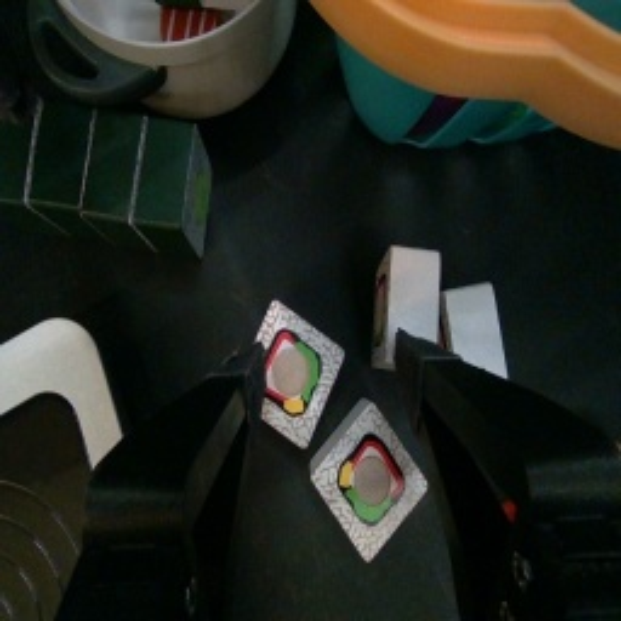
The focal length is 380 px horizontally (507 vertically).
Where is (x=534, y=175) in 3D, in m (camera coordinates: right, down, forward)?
(0.125, -0.056, 0.209)

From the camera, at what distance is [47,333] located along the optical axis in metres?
0.158

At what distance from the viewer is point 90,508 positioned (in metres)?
0.070

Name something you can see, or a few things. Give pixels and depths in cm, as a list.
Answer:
- green sushi roll (367, 476): 16.4 cm

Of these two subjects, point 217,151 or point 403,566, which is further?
point 217,151

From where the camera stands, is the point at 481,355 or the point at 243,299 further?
the point at 243,299

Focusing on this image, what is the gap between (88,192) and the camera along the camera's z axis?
6.40 inches

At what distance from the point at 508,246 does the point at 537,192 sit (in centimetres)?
3.0

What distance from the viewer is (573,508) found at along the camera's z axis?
0.070 metres

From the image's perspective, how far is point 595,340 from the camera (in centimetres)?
19.6

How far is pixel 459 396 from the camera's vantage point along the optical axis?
0.095m

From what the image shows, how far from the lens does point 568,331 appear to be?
0.196 meters

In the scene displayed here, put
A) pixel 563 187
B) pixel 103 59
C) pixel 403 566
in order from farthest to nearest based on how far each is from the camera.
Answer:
1. pixel 563 187
2. pixel 403 566
3. pixel 103 59

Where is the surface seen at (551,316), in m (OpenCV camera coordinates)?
(0.126, 0.002, 0.197)

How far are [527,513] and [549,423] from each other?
0.65 inches

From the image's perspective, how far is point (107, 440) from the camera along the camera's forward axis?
0.153 metres

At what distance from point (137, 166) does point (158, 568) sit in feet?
0.446

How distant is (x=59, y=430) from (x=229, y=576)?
0.101 meters
